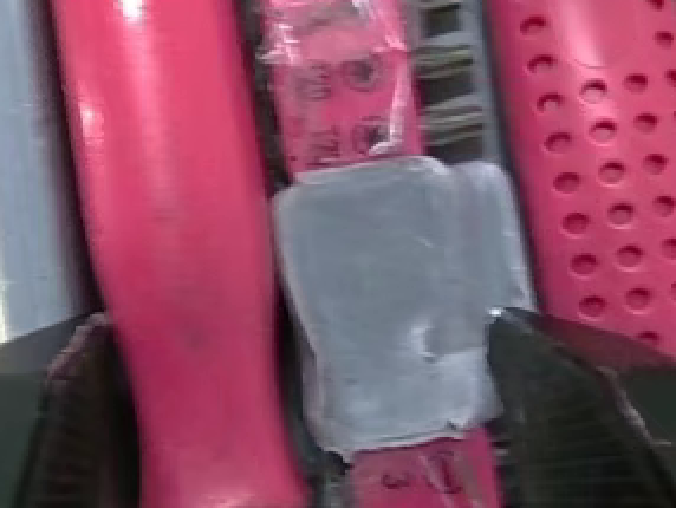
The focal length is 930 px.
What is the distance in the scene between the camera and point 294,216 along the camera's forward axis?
0.106m

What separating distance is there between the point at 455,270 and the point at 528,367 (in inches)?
0.53

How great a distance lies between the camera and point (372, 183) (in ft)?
0.351

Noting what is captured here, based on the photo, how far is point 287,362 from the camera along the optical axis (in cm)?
10.6

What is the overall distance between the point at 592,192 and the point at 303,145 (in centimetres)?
3.3

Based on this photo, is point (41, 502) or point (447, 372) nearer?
point (41, 502)

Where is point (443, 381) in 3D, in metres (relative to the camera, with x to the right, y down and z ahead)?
(0.011, 0.014, 0.105)

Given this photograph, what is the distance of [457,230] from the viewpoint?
0.107 metres

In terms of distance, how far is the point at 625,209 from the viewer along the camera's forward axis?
10.7cm

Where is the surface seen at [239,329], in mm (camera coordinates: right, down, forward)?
(-11, 9, 104)

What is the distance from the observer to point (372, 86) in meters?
0.108

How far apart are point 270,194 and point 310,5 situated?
0.023 m

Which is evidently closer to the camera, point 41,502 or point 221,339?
point 41,502

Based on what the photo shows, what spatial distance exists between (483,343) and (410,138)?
25 mm

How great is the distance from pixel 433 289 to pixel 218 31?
3.9 centimetres

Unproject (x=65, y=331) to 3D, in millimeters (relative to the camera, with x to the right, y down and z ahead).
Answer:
(-30, 8, 97)

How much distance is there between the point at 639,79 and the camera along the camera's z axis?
0.107 m

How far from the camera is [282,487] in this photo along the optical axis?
0.103m

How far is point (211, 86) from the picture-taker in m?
0.106

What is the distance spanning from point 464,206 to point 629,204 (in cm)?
1.8
